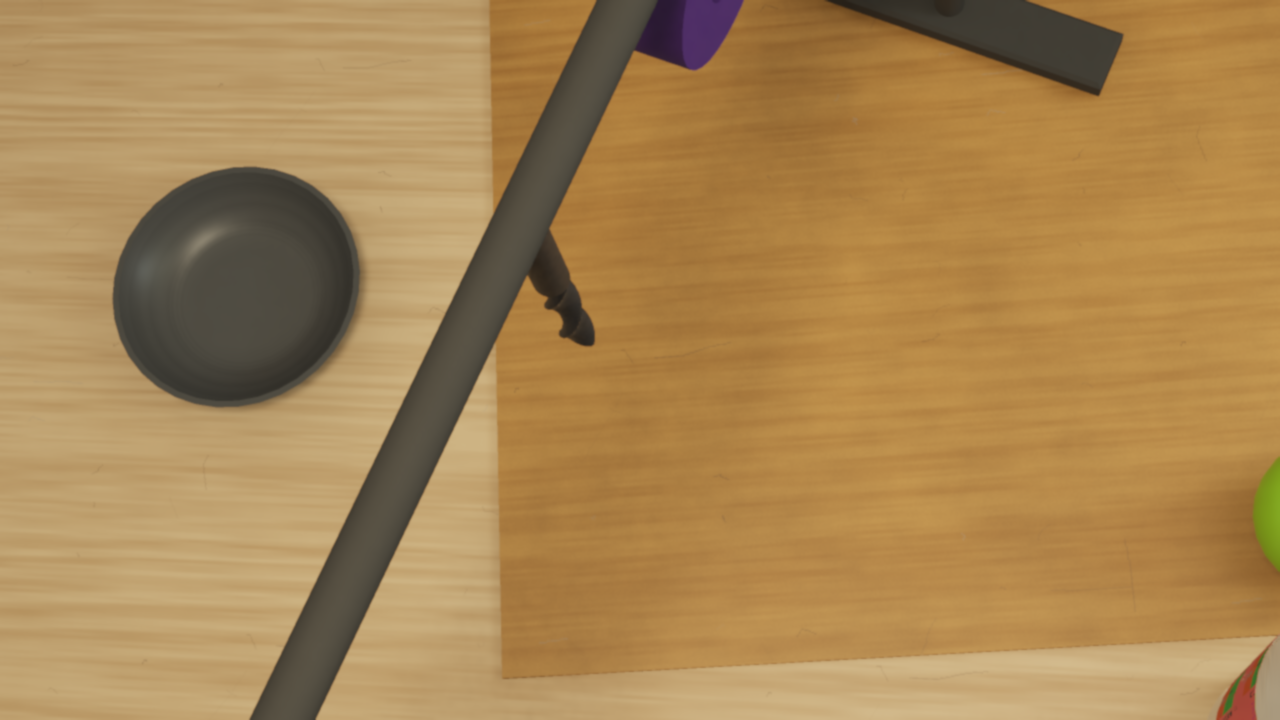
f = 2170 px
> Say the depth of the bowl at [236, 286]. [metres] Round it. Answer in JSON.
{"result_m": 1.03}
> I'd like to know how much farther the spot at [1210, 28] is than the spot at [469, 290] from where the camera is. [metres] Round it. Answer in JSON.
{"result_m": 0.50}
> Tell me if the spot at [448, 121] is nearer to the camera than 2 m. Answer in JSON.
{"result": true}
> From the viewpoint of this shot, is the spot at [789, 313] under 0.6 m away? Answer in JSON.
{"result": false}
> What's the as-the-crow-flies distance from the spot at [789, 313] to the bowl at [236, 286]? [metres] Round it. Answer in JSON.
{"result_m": 0.26}
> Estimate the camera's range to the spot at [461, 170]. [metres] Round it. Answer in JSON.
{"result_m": 1.04}
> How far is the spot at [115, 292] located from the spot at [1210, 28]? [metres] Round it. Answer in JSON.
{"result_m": 0.52}
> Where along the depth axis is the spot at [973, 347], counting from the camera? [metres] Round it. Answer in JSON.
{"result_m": 0.98}
